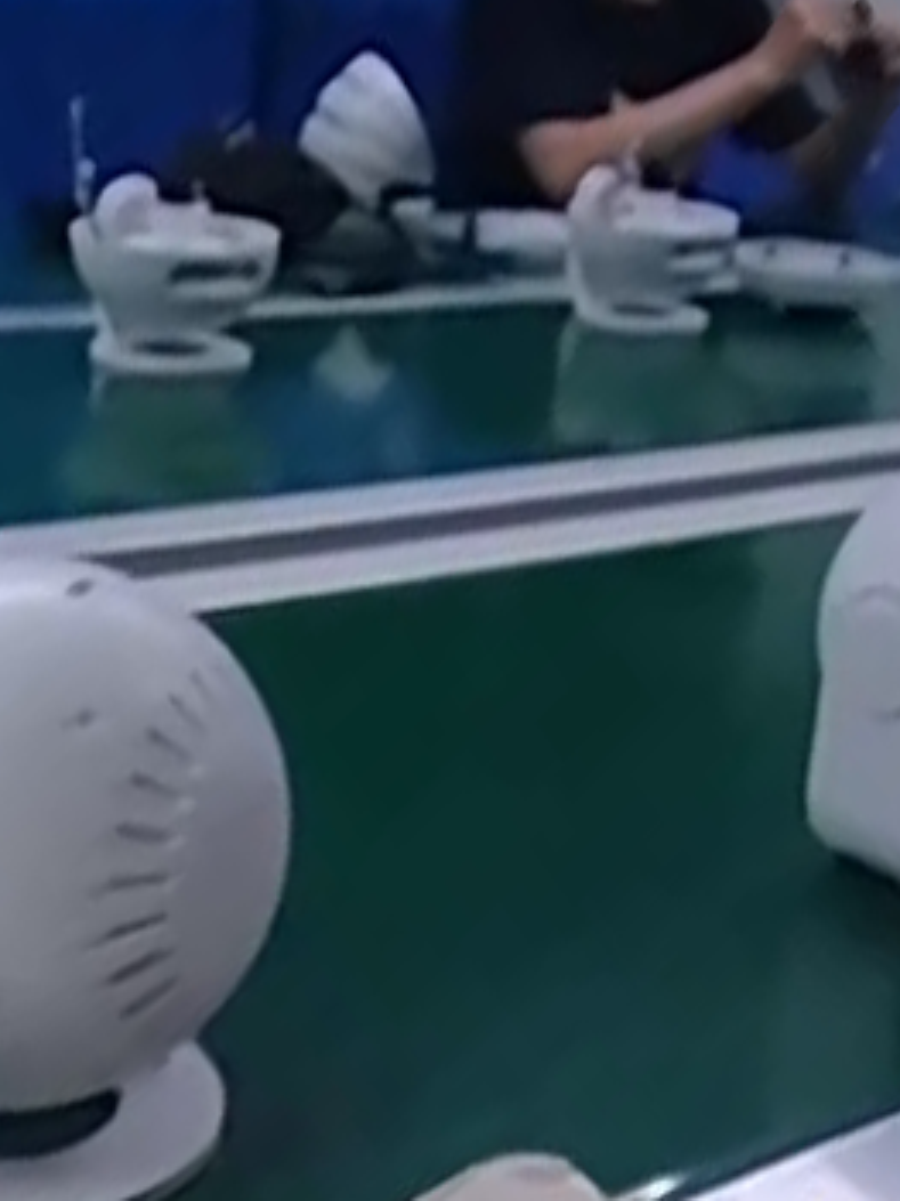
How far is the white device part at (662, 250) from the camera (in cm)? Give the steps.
Opposite edges: (566, 236), (737, 236)
Physical span ≈ 11.6 cm
Span in pixels = 737 - 566 = 171 px
Focal length ≈ 2170 px
Distance from the camera = focal length * physical span / span in pixels = 2170 * 11.6 / 171 = 147.2 cm
